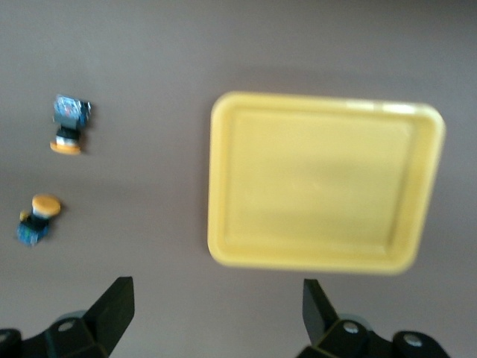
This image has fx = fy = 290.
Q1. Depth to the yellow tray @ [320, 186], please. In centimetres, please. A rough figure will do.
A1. 46

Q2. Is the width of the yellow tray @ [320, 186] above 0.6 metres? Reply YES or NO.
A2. NO

